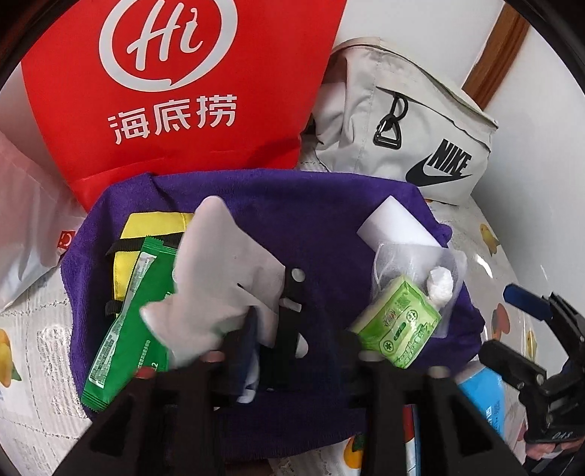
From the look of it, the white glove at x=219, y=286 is 12 centimeters from the camera.
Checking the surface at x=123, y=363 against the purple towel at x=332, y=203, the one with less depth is the surface at x=123, y=363.
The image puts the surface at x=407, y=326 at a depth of 15 centimeters.
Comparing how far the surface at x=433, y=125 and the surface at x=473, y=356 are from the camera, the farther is the surface at x=433, y=125.
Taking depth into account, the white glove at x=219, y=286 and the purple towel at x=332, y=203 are 15 centimeters apart.
